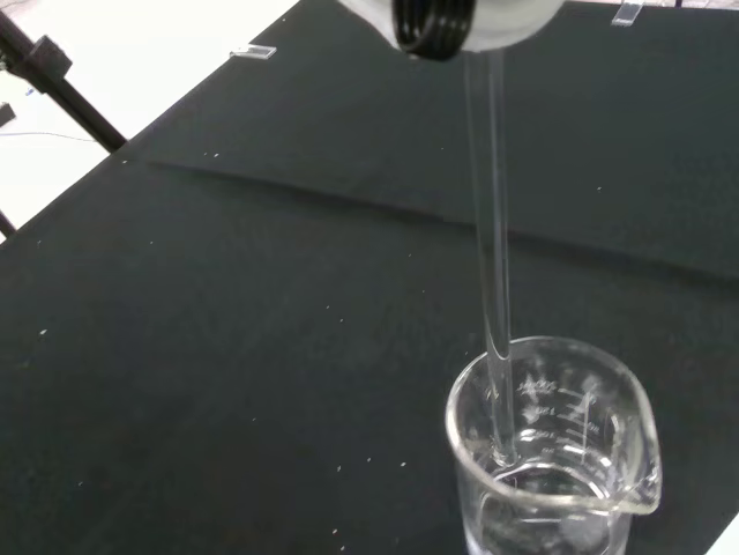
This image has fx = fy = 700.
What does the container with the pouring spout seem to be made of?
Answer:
It seems to be made of clear glass.
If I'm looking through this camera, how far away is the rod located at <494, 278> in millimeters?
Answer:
Approx. 418 mm.
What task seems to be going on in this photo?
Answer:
Stirring in a beaker
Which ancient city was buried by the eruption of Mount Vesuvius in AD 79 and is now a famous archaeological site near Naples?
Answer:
The city was Pompeii.
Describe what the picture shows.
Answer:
A clear rod reaches down from a gripper into a clear beaker on a black surface, with black poles visible at the upper left.
